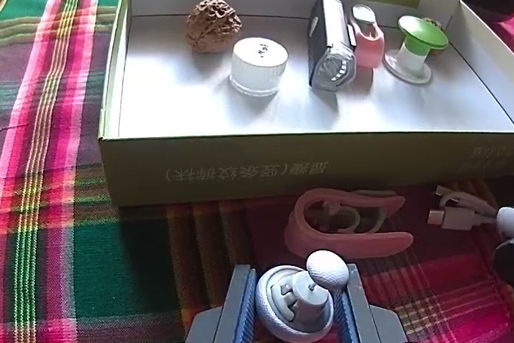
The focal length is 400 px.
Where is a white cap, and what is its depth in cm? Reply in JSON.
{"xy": [260, 59], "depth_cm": 18.7}
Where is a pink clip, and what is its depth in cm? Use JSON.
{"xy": [303, 238], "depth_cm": 13.9}
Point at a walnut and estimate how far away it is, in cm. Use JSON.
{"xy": [213, 24], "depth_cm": 19.4}
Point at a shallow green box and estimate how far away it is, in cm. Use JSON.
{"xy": [180, 135], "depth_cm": 12.2}
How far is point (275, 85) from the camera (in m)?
0.198
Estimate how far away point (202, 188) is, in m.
0.145
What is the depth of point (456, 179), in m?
0.188
